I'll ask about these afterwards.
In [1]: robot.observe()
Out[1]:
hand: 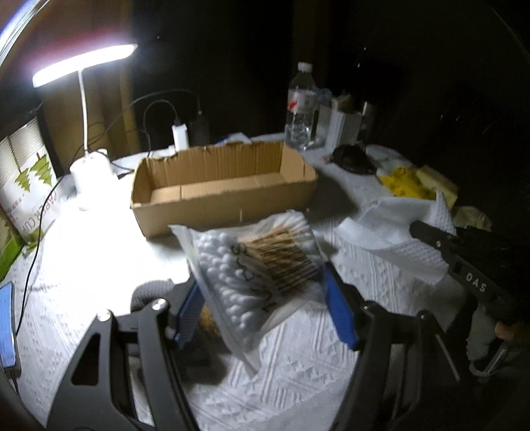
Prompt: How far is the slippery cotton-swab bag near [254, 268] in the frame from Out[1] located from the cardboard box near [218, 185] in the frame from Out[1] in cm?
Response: ~28.0 centimeters

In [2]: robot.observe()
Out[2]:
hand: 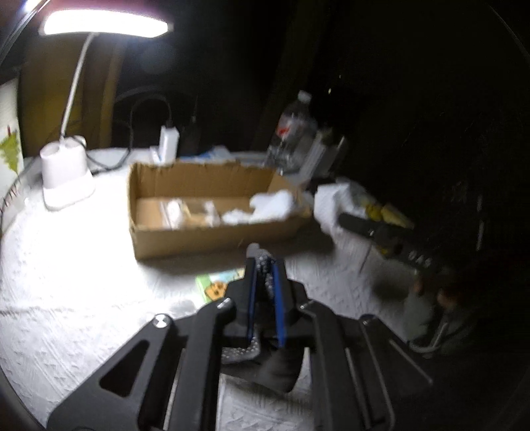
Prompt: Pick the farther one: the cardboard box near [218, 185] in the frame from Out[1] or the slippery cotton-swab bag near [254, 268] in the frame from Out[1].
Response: The cardboard box

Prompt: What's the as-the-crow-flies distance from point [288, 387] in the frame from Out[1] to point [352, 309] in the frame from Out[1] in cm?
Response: ~14.8 centimeters

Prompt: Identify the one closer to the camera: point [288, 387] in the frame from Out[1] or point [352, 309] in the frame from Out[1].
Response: Point [352, 309] in the frame from Out[1]

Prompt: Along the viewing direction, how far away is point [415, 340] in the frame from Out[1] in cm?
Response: ~5.3 centimeters

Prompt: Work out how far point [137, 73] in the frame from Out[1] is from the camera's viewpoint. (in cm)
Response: ~38.8 centimeters

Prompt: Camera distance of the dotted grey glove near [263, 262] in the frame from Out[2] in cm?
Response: ~12.2 centimeters

